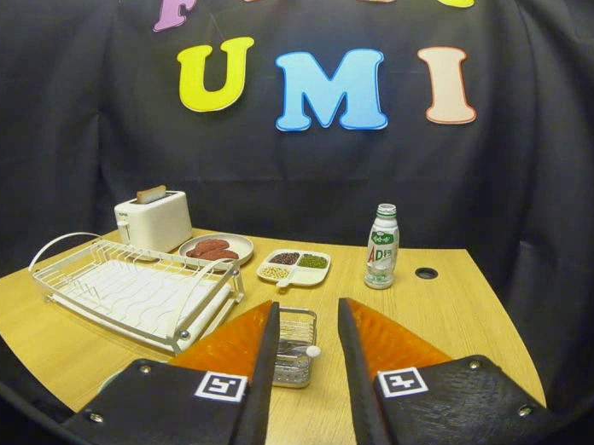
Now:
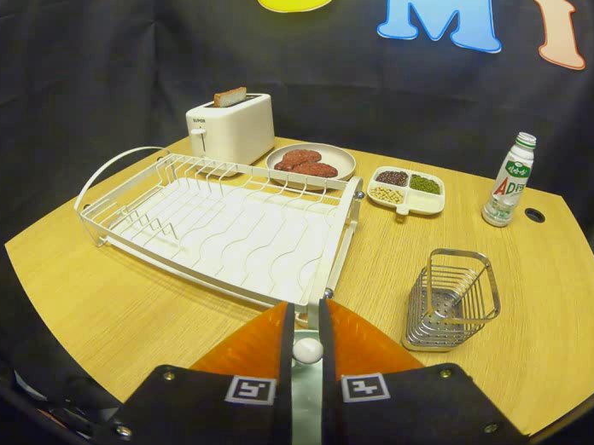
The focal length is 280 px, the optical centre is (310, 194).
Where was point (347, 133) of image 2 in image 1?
[255, 222]
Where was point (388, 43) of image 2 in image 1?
[286, 136]
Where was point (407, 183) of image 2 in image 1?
[296, 262]
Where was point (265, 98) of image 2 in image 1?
[181, 195]
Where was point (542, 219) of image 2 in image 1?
[434, 275]
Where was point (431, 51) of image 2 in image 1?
[324, 138]
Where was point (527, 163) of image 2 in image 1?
[389, 230]
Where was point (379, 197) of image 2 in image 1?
[267, 275]
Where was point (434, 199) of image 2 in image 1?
[318, 272]
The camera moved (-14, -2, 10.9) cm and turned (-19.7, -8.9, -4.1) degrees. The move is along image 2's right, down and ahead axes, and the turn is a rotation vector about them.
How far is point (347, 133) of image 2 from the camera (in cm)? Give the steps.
Match in image 1: (255, 222)
Lens distortion: too large to triangulate
Depth ≈ 82.4 cm
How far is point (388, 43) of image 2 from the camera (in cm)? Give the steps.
Match in image 1: (286, 136)
Lens distortion: too large to triangulate
Depth ≈ 63.6 cm
